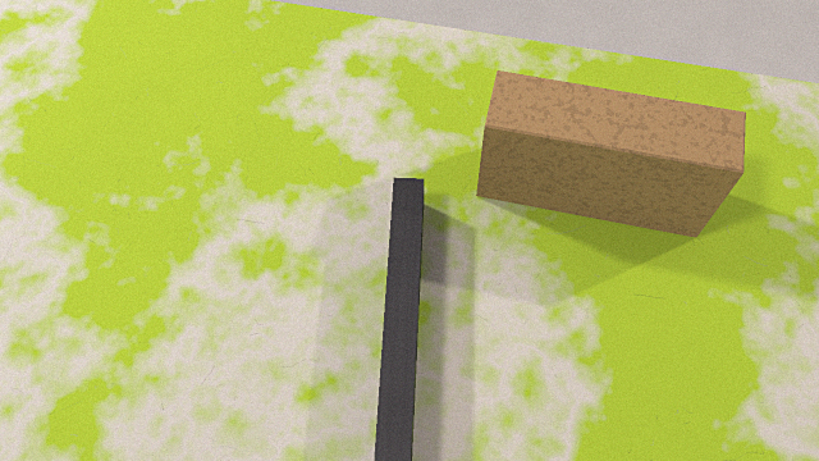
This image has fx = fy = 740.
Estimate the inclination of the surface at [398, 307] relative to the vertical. about 90 deg
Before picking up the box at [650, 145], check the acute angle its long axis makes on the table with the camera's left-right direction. about 13 deg
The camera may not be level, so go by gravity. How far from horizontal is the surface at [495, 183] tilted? about 90 deg
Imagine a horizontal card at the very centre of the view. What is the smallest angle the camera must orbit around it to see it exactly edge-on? about 63 deg
